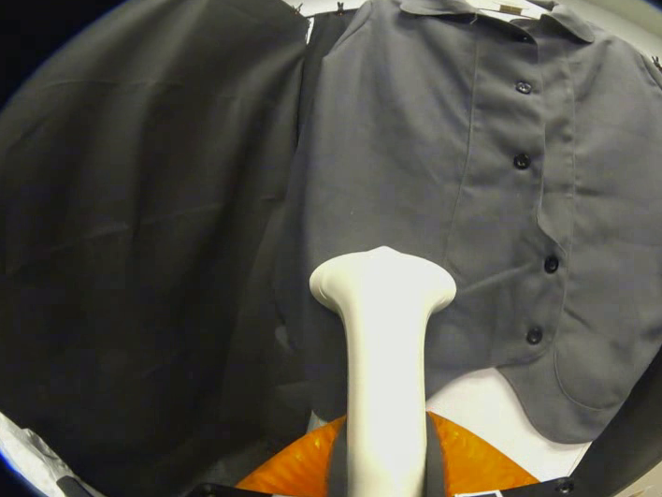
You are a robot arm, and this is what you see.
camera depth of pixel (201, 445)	70.6 centimeters
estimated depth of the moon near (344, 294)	no moon in view
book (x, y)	book not visible
